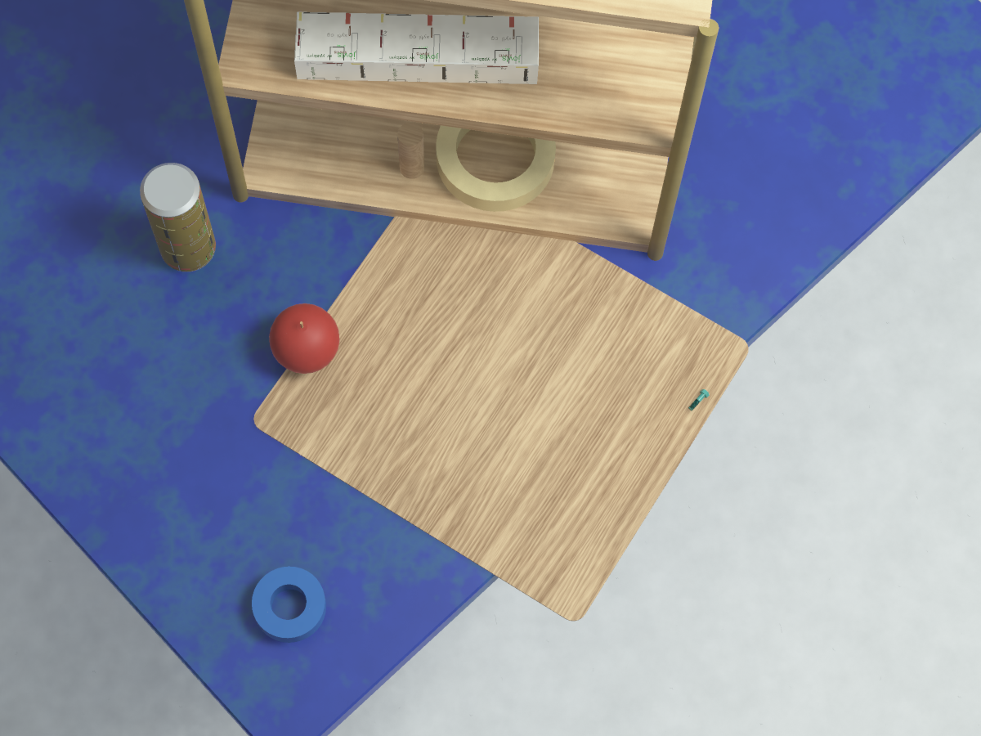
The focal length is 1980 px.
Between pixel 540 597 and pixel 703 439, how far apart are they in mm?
829

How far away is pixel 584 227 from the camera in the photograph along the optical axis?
1.877 m

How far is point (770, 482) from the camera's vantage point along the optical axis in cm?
253.8

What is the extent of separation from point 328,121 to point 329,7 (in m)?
0.206

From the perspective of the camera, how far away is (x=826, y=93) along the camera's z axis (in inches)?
76.74

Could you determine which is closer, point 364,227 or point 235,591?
point 235,591

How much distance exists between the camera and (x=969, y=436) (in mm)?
2564

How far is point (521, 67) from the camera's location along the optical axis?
166.9cm

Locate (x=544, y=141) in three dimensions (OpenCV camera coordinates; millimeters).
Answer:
(51, -215, 1881)

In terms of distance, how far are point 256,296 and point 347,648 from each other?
349 mm

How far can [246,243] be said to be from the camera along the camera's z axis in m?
1.884

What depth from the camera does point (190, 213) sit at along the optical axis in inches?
69.34

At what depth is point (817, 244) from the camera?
74.54 inches

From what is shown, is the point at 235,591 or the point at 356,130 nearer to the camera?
the point at 235,591

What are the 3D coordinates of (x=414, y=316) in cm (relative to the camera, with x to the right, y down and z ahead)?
(-7.2, -4.8, 185.9)

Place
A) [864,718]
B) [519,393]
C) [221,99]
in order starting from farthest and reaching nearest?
1. [864,718]
2. [519,393]
3. [221,99]

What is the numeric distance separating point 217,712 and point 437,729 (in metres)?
0.272

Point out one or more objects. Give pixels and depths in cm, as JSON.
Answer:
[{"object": "box", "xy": [417, 47], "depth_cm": 166.9}]
